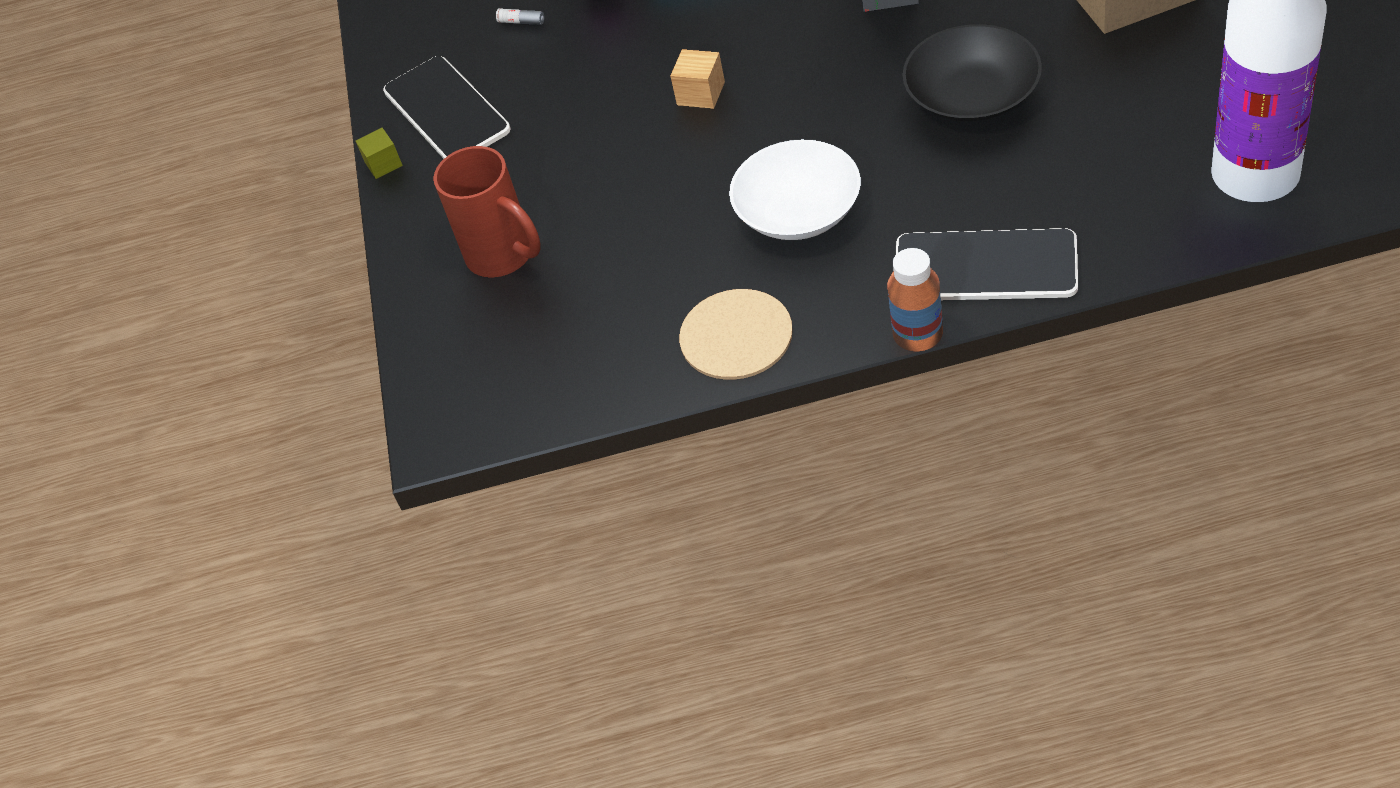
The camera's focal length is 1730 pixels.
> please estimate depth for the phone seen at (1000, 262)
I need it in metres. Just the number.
1.51
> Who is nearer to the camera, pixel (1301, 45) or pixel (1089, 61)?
pixel (1301, 45)
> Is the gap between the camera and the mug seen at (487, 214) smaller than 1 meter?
No.
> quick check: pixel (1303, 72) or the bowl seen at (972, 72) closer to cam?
pixel (1303, 72)
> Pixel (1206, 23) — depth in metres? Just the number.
1.67
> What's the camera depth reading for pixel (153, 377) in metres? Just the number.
2.54
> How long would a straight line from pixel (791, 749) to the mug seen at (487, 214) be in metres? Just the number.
0.80
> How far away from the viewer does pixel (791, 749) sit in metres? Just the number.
2.01
